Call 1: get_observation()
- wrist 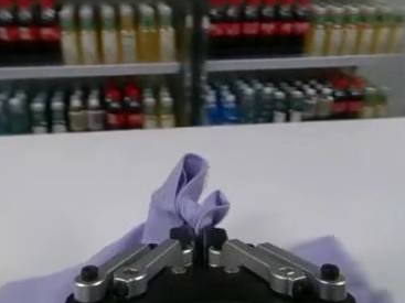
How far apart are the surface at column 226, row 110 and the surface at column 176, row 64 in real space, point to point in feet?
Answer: 1.0
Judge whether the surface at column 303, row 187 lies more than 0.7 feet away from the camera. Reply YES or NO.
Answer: YES
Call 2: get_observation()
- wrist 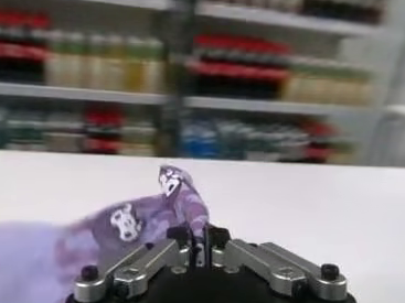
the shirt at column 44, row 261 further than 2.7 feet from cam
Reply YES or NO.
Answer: NO
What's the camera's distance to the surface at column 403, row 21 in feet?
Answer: 5.2
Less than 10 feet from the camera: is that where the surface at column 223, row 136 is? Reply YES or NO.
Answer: YES
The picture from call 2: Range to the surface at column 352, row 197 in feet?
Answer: 2.1
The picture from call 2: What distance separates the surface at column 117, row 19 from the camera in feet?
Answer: 5.2
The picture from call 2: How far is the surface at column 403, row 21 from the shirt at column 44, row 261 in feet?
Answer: 5.6
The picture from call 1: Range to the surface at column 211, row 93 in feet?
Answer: 5.1
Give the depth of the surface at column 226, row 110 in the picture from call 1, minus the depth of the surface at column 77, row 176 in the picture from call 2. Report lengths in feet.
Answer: 3.1
